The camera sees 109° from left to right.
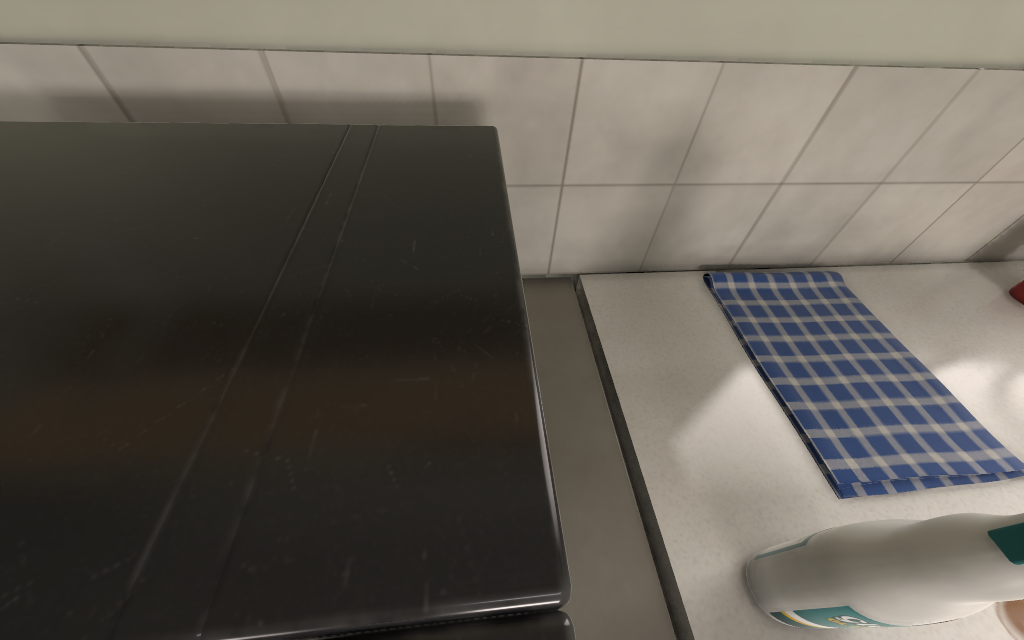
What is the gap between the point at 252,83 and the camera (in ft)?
1.151

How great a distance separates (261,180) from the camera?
0.770 feet

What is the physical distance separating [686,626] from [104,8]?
0.714 meters

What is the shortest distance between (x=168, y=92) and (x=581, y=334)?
1.692 ft

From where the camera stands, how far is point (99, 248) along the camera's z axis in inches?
7.31

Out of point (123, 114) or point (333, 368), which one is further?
point (123, 114)

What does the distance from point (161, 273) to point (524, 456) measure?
0.635ft

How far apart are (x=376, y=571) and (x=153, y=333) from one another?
13.9 centimetres

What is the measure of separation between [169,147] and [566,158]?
0.362 m

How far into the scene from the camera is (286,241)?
196 millimetres

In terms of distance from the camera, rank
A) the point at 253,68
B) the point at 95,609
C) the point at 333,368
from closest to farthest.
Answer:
the point at 95,609 < the point at 333,368 < the point at 253,68

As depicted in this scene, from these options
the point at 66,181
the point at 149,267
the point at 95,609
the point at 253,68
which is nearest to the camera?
the point at 95,609

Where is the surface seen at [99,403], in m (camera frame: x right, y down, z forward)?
(-0.149, 0.030, 0.132)

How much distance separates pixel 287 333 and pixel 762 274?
25.64 inches

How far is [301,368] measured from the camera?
14.5 centimetres

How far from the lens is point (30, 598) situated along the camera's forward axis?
96mm

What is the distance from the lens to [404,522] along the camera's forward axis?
0.111 metres

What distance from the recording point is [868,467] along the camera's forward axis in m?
0.389

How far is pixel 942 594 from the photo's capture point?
0.203m

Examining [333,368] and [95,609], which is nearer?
[95,609]

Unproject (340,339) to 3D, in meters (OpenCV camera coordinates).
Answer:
(-0.073, 0.008, 0.155)

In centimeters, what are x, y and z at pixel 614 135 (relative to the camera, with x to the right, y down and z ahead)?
(11.8, -21.3, 42.1)

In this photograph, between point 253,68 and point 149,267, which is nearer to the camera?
point 149,267
